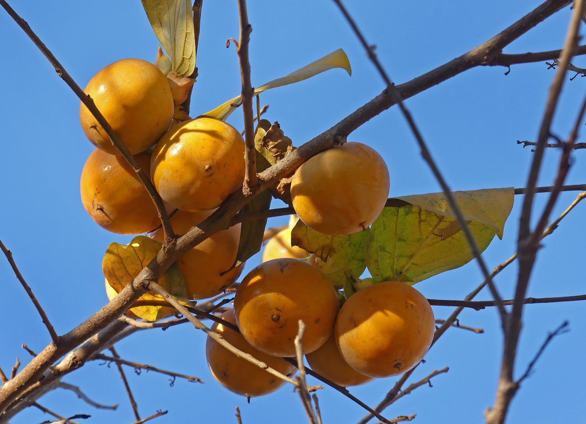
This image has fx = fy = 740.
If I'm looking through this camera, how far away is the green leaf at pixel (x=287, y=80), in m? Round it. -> I'd estimate 0.46 m.
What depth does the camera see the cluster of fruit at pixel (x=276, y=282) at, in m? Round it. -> That's 0.47 m.
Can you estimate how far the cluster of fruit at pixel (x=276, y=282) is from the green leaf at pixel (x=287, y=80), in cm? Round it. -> roughly 13 cm
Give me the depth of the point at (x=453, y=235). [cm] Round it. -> Depth: 49 cm.
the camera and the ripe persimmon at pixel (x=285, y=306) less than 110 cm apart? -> yes
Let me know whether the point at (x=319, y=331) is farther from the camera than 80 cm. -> no
